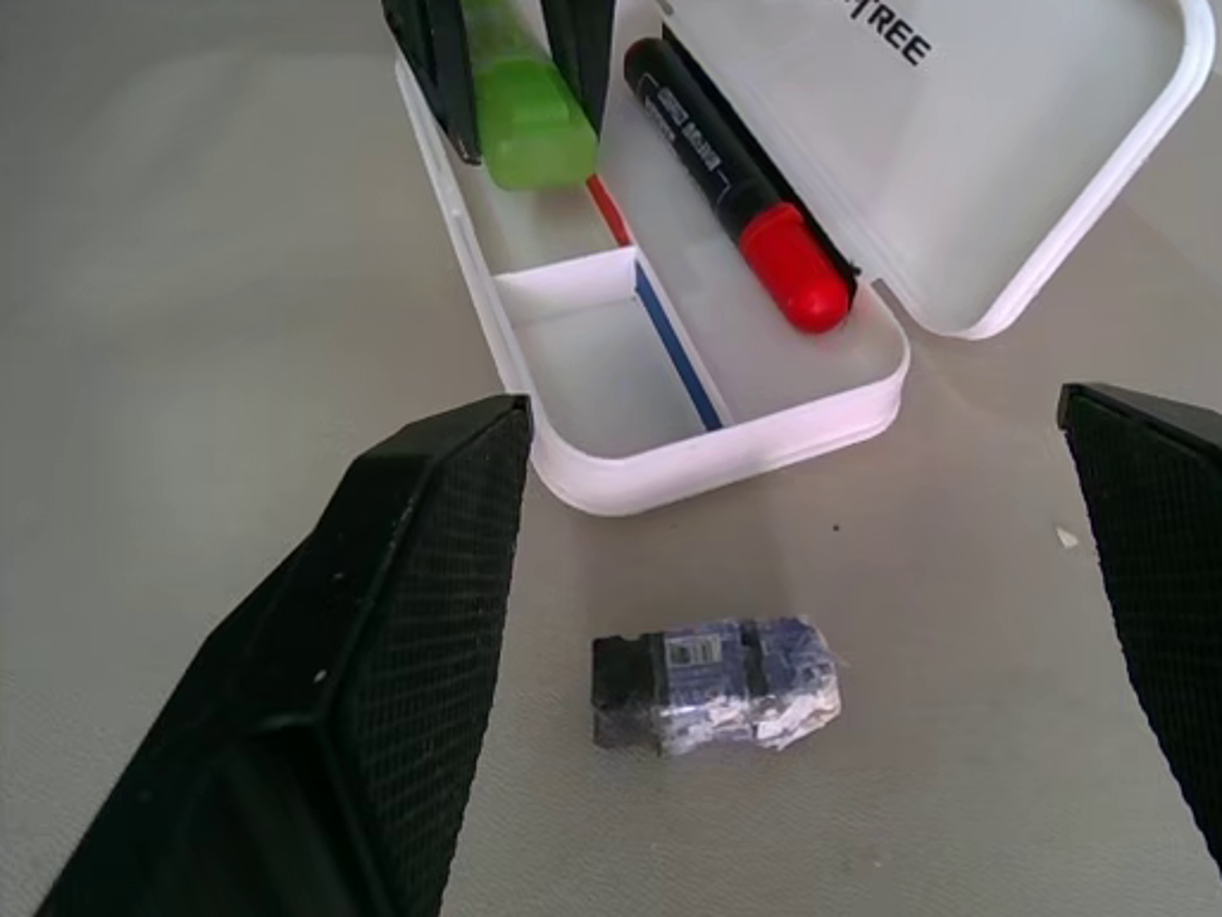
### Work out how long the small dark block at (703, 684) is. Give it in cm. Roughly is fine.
4 cm

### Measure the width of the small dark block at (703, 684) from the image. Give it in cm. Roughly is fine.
2 cm

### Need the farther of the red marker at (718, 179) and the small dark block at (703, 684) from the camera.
the red marker

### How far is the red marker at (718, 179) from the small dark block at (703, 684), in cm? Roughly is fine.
14 cm

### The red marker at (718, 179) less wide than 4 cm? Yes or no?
yes

